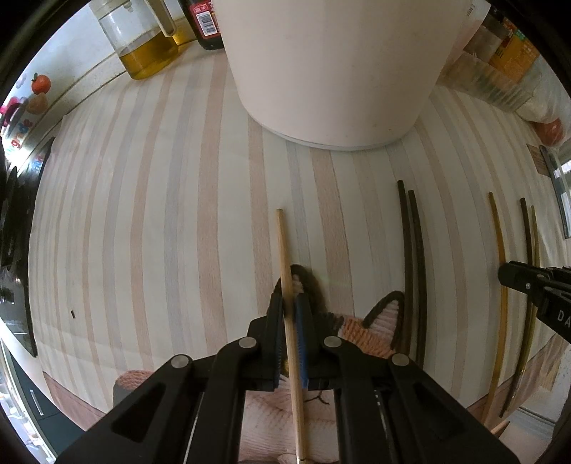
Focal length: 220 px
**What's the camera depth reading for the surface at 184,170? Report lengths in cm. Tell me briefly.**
The surface at 184,170 sits 13.9 cm from the camera.

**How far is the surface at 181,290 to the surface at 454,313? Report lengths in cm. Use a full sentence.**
The direct distance between the surface at 181,290 and the surface at 454,313 works out to 18.2 cm.

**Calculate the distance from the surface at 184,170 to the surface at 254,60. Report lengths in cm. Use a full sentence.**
The segment joining the surface at 184,170 and the surface at 254,60 has a length of 9.1 cm.

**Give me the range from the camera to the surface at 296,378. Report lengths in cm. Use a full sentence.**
The camera sees the surface at 296,378 at a depth of 11.0 cm.

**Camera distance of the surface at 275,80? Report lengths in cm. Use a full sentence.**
Along the camera's viewing axis, the surface at 275,80 is 8.7 cm out.

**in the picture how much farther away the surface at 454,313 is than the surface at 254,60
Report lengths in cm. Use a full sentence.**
Depth-wise, the surface at 454,313 exceeds the surface at 254,60 by 3.3 cm.

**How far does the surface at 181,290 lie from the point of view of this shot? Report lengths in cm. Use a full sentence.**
The surface at 181,290 appears at a camera distance of 12.5 cm.

